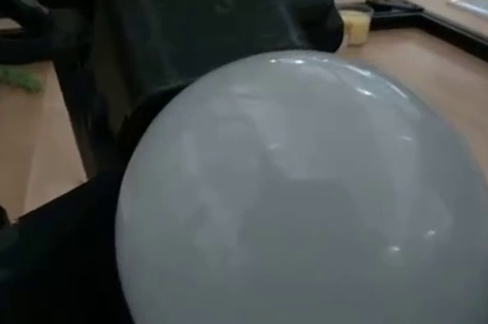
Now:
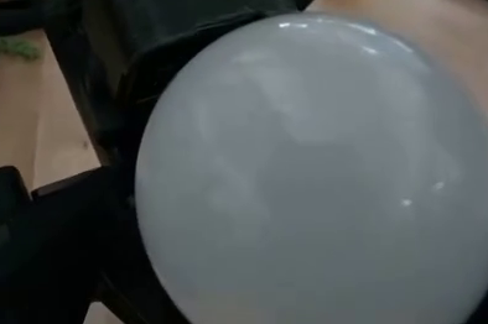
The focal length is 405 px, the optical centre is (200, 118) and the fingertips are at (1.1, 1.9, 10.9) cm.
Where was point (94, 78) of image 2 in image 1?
[96, 116]
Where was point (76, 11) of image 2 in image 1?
[85, 46]
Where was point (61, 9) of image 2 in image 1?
[71, 41]
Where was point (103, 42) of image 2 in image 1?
[109, 80]
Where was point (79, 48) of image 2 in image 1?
[85, 84]
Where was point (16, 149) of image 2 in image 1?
[6, 185]
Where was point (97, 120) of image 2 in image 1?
[94, 159]
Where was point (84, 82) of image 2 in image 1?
[86, 119]
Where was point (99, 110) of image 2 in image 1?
[98, 149]
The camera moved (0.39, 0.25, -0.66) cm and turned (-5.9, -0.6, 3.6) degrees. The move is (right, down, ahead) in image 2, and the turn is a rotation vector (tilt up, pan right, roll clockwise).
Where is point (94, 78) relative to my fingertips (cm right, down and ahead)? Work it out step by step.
Match in image 1: (96, 116)
Lens distortion: small
Without the rotation = (96, 116) rotated by (5.9, 0.6, -3.6) degrees = (99, 81)
Shift in x = 99 - 94 = 5 px, too small to triangulate
Depth ≈ 13.7 cm
Right of the camera = (x - centre x) × depth / focal length = (94 - 200) × 13.7 / 405 = -3.6 cm
Down from the camera = (y - centre y) × depth / focal length = (78 - 118) × 13.7 / 405 = -1.4 cm
Offset = (right, down, depth) - fingertips = (-3.6, -1.4, 13.7) - (1.1, 1.9, 10.9) = (-4.7, -3.3, 2.8) cm
Between the fingers? no
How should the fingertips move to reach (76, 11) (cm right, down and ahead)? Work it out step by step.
Match in image 1: (85, 46)
Lens distortion: small
Without the rotation = (85, 46) rotated by (5.9, 0.6, -3.6) degrees = (81, 10)
Shift in x = 81 - 76 = 5 px, too small to triangulate
Depth ≈ 15.2 cm
Right of the camera = (x - centre x) × depth / focal length = (76 - 200) × 15.2 / 405 = -4.7 cm
Down from the camera = (y - centre y) × depth / focal length = (11 - 118) × 15.2 / 405 = -4.0 cm
Offset = (right, down, depth) - fingertips = (-4.7, -4.0, 15.2) - (1.1, 1.9, 10.9) = (-5.8, -5.9, 4.3) cm
Between the fingers? no
